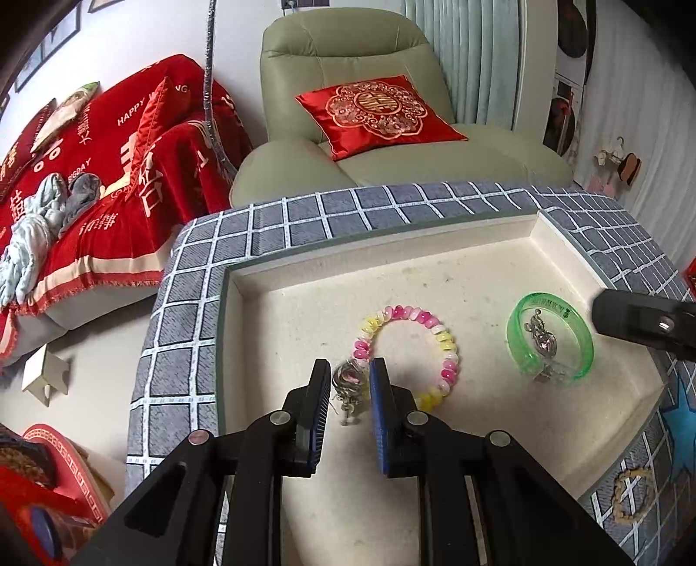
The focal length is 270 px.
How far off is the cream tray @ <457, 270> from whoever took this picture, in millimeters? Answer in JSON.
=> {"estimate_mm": 202}
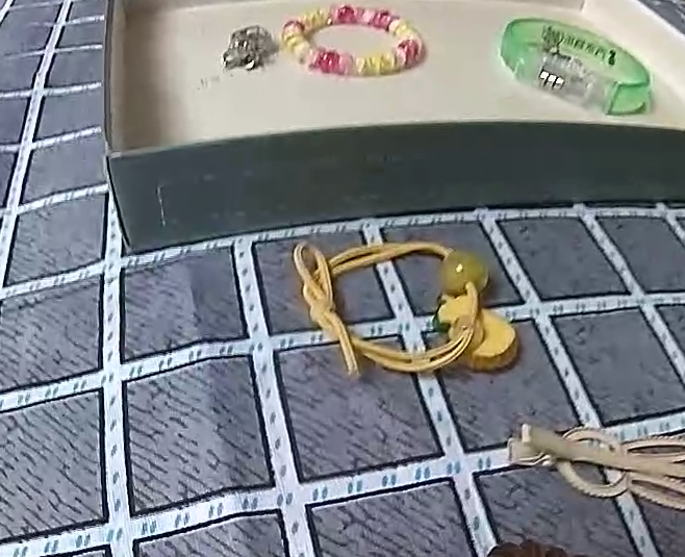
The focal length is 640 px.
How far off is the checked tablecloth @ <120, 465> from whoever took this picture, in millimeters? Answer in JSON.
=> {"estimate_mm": 137}
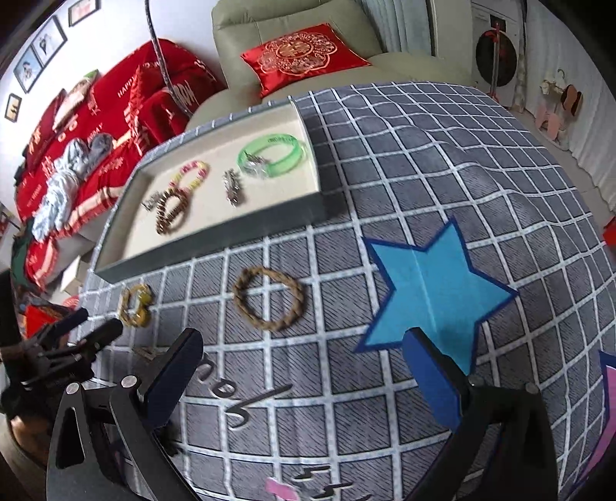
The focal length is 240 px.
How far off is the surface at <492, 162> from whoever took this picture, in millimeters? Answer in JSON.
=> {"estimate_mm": 188}
